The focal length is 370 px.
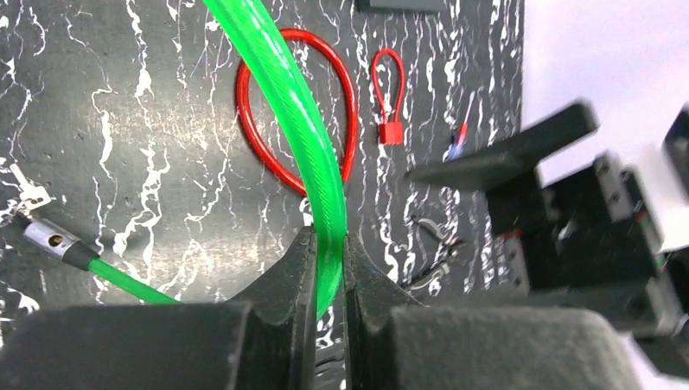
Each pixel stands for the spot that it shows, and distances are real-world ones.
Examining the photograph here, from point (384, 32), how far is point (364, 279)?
52.9cm

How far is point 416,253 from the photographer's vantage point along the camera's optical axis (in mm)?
625

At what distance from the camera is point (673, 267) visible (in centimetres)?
21.7

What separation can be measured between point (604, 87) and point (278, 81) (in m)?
0.799

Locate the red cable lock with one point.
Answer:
(239, 105)

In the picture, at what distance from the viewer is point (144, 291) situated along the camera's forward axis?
34.4 centimetres

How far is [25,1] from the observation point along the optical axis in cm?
31.0

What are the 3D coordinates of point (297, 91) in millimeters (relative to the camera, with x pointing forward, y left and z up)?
(112, 14, 31)

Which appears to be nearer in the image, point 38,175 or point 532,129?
point 532,129

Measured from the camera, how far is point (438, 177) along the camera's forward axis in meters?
0.269

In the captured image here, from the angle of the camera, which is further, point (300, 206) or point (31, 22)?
point (300, 206)

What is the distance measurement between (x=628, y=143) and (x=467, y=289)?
39.3 cm

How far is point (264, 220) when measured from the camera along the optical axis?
0.458 m

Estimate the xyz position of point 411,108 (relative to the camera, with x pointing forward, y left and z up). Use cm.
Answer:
(59.5, -10.7, 13.7)

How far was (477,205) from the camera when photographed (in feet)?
2.330

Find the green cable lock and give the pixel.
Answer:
(278,87)

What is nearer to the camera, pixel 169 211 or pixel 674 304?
pixel 674 304

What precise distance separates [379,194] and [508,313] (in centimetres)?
53.5

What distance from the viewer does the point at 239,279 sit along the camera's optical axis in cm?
44.4
